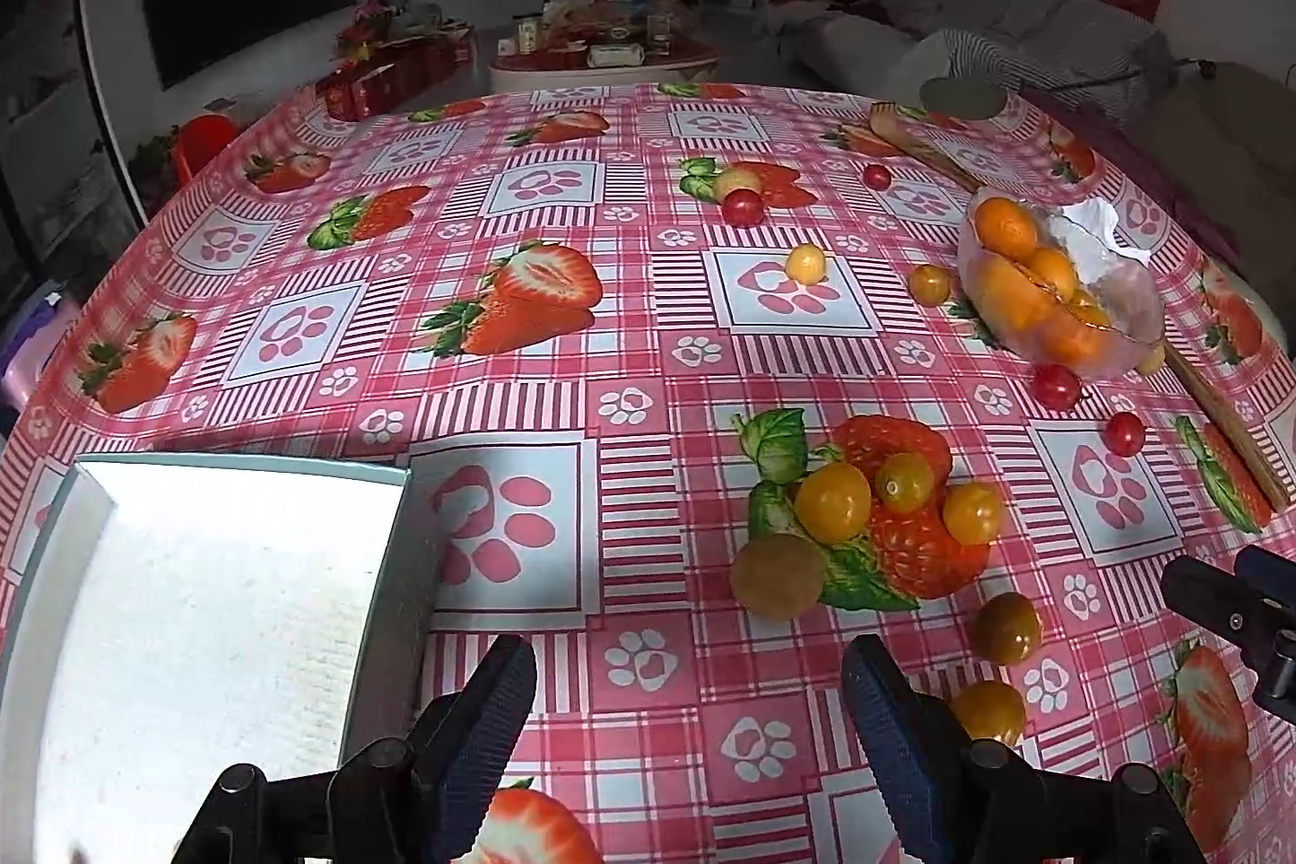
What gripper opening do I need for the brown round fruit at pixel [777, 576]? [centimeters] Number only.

2.6

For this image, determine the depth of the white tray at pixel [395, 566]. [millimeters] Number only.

123

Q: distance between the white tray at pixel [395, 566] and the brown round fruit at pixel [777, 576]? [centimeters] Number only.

9.9

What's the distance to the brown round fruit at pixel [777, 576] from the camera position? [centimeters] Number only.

14.5

